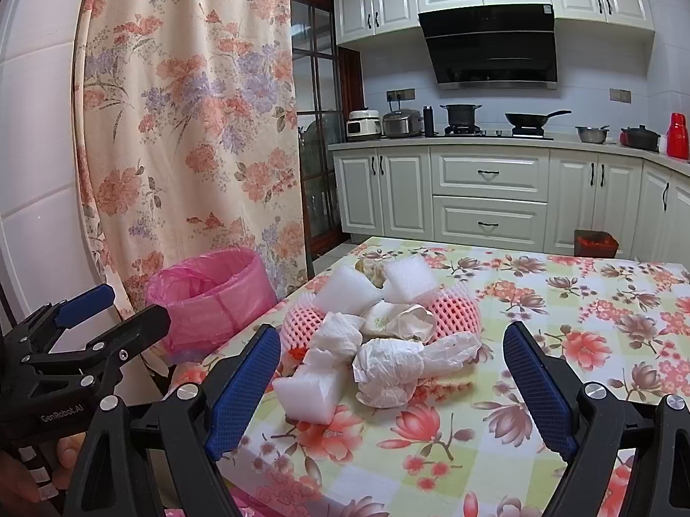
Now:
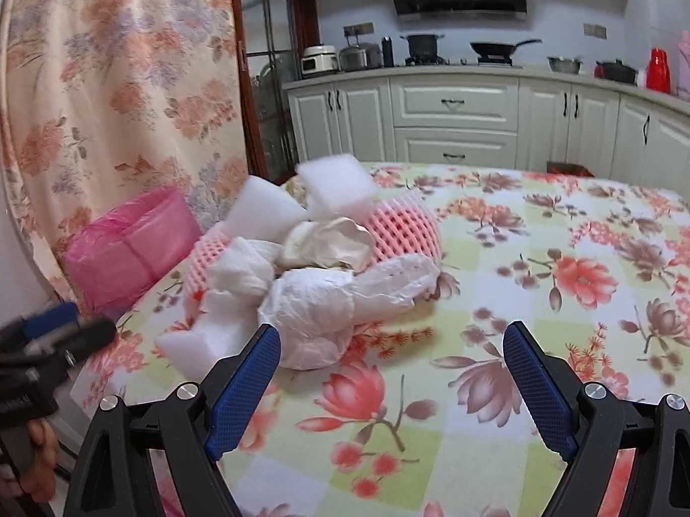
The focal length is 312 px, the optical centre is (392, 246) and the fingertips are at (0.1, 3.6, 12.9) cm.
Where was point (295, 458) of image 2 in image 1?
[376, 466]
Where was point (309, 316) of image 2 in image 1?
[395, 372]
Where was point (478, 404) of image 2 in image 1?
[502, 432]
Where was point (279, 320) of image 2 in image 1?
[372, 374]
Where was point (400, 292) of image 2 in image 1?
[454, 357]
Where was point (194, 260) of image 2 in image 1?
[291, 323]
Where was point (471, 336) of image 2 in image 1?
[499, 388]
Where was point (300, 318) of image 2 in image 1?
[388, 373]
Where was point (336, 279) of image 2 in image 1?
[413, 348]
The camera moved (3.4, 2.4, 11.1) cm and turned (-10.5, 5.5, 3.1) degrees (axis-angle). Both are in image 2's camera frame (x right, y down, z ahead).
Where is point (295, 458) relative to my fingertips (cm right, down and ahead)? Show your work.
In image 1: (376, 466)
Lens distortion: too large to triangulate
Estimated depth ~ 16.1 cm
Right of the camera ~ -6.3 cm
Down from the camera ~ 13.9 cm
Offset = (right, down, depth) - fingertips = (-6.3, 13.9, 16.1) - (0.1, 3.6, 12.9) = (-6.4, 10.3, 3.2) cm
Would closing now pinch that exact spot? no
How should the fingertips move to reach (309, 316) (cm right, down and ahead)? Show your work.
In image 1: (395, 372)
Lens distortion: small
Corrected for the turn = (395, 372) rotated by (10.5, -5.5, -3.1) degrees = (371, 310)
Disparity in x = 371 - 309 = 62 px
Pixels from centre = 371 - 392 = -21 px
Depth = (focal length * move right - pixels from centre * move ahead) / disparity = (312 * 3.4 - (-21) * 11.1) / 62 = (1060.8 - (-233.1)) / 62 = 1293.9 / 62 = 20.9 cm
Right of the camera ~ -5.8 cm
Down from the camera ~ 4.9 cm
Offset = (right, down, depth) - fingertips = (-5.8, 4.9, 20.9) - (0.1, 3.6, 12.9) = (-5.9, 1.3, 8.0) cm
Would closing now pinch that exact spot? no
